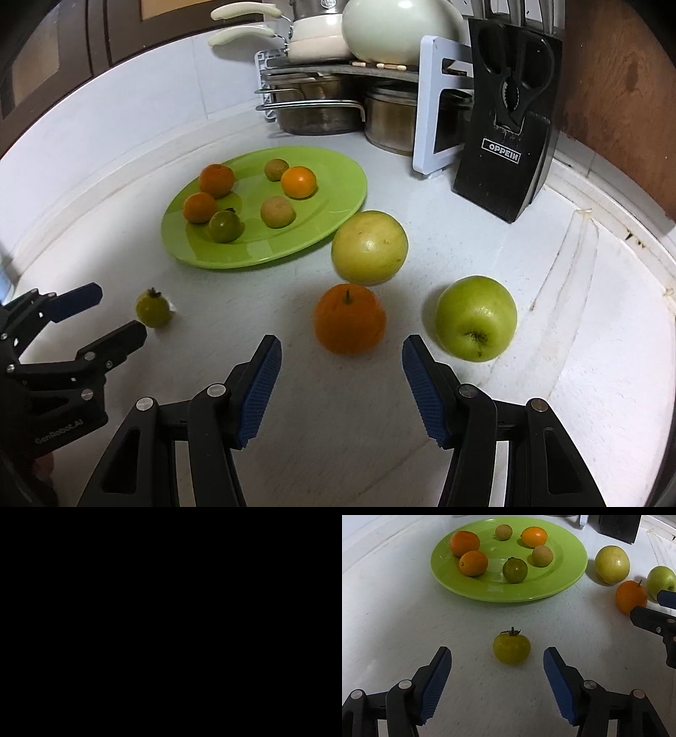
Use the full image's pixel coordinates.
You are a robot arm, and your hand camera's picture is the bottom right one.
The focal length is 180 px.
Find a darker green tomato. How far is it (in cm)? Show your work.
Location: (515, 570)
Endpoints: (502, 567), (527, 574)
Size in pixels = sqrt((527 - 502)**2 + (574 - 567)**2) = 26 px
Real size ~ 2.9 cm
Distance from the camera = focal length * real size / size in pixels = 180 * 2.9 / 26 = 20.1 cm
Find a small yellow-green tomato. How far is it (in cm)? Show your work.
Location: (511, 646)
Endpoints: (497, 660), (525, 636)
Size in pixels = sqrt((525 - 497)**2 + (660 - 636)**2) = 37 px
Real size ~ 2.9 cm
Distance from the camera = focal length * real size / size in pixels = 180 * 2.9 / 37 = 14.1 cm
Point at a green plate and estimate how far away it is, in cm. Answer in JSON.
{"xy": [572, 569], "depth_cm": 20.3}
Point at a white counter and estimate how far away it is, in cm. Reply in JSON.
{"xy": [353, 639], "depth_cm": 17.0}
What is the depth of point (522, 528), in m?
0.298
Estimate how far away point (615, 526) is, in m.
0.278
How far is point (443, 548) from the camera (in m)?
0.253
